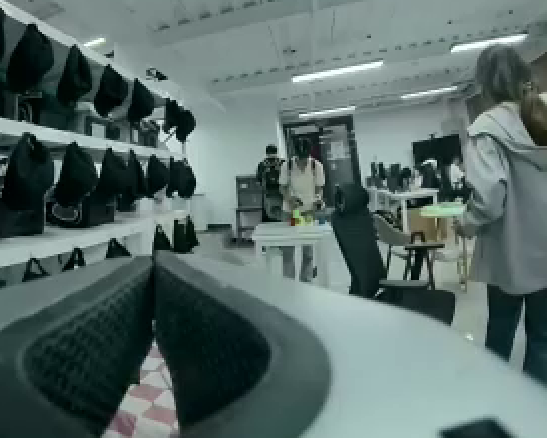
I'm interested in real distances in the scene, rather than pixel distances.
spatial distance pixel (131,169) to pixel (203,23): 206 centimetres
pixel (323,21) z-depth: 307 centimetres
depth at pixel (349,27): 331 centimetres
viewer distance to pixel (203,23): 254 centimetres
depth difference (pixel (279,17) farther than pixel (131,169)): 110 centimetres
